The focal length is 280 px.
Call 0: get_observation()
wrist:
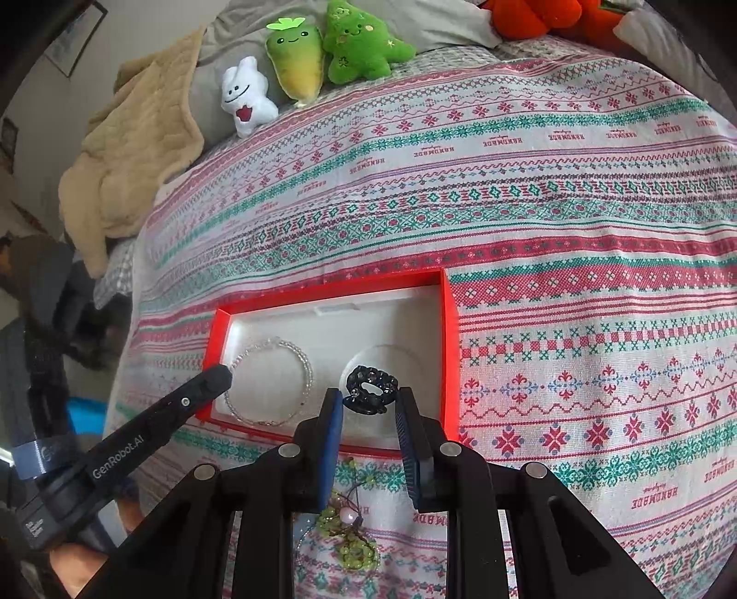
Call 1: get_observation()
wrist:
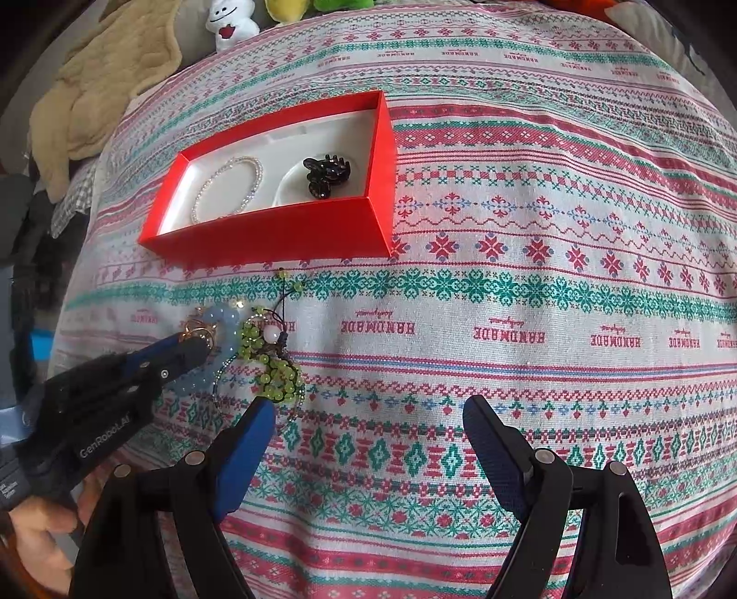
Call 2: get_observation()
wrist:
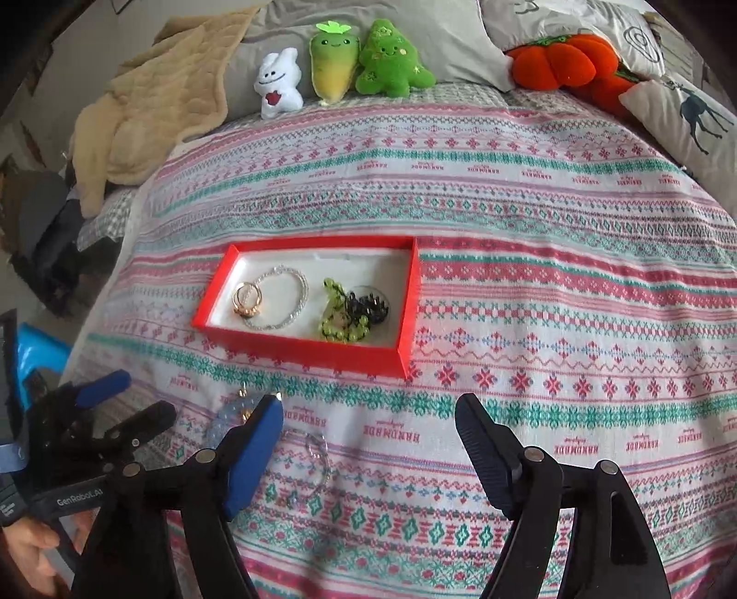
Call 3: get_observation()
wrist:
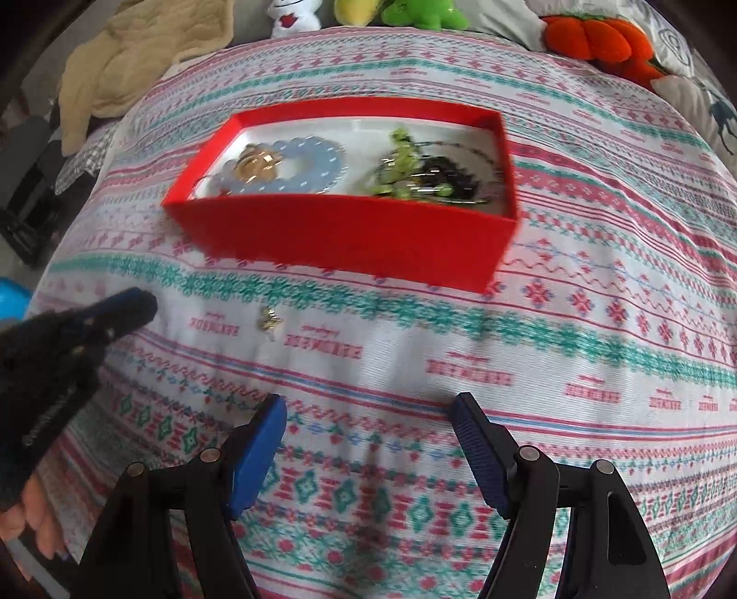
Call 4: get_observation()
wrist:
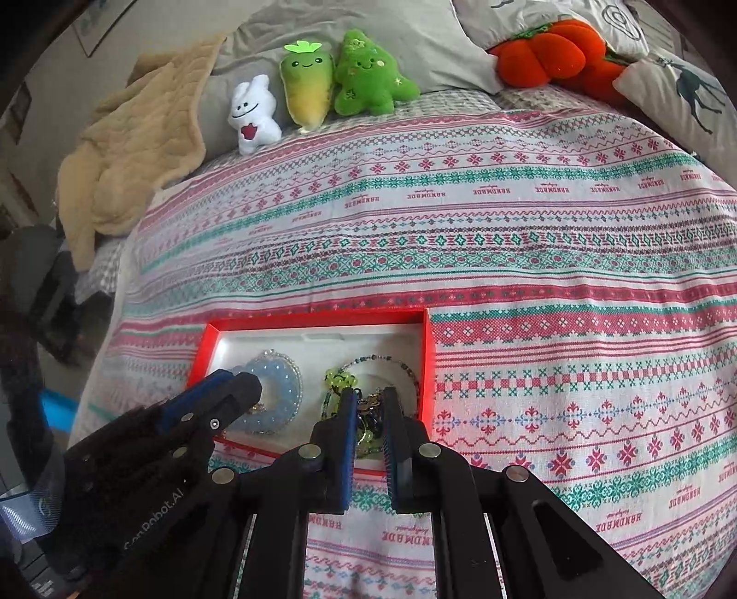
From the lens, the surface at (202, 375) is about 20.2 cm away.
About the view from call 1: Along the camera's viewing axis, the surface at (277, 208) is 12.2 cm out.
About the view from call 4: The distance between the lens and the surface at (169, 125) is 50.5 cm.
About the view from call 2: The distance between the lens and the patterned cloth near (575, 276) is 21.4 cm.
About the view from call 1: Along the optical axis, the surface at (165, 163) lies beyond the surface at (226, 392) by 7.8 cm.
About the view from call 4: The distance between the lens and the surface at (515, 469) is 6.7 cm.
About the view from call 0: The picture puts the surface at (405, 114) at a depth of 25.9 cm.
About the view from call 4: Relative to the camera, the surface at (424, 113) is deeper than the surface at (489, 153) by 11.8 cm.
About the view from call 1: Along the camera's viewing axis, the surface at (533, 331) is 13.4 cm out.
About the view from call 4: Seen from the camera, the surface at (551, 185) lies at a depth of 23.6 cm.
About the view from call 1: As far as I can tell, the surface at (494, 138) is 16.1 cm from the camera.
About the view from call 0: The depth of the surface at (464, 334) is 18.1 cm.
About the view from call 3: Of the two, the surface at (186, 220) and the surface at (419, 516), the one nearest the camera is the surface at (419, 516).
